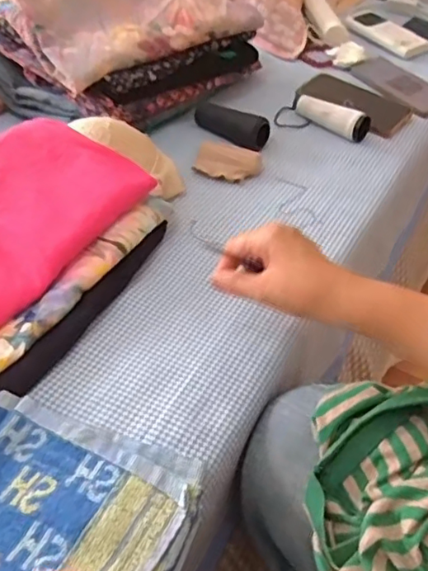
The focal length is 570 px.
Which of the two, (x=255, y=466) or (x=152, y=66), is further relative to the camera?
(x=152, y=66)

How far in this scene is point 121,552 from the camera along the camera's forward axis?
38.2 cm

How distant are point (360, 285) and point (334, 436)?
11.9cm

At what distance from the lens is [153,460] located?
42.7 centimetres

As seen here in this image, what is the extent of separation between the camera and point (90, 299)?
1.779ft

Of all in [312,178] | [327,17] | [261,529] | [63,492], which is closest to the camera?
[63,492]

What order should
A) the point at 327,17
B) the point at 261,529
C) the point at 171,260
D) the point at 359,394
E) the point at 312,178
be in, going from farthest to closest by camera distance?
the point at 327,17 > the point at 312,178 > the point at 171,260 > the point at 261,529 > the point at 359,394

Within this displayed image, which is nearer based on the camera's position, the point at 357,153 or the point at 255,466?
the point at 255,466

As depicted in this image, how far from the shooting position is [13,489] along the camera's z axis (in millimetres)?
408

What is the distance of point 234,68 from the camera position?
0.81 metres

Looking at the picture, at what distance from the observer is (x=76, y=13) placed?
742mm

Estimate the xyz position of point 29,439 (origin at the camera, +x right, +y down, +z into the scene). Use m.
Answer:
(-0.137, 0.115, 0.438)

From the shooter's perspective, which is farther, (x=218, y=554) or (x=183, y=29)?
(x=183, y=29)

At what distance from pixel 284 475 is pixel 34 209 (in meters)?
0.34

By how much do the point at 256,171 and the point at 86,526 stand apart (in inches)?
17.99

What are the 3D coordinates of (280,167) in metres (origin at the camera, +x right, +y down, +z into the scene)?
(0.087, -0.150, 0.725)

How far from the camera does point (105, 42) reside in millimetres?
719

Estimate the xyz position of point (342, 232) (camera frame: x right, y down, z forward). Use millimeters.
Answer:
(152, -62, 653)

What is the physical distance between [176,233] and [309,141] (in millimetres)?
275

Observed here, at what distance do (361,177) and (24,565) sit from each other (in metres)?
0.57

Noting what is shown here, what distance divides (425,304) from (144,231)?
29.2cm

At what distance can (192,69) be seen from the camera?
763mm

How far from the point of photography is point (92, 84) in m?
0.69
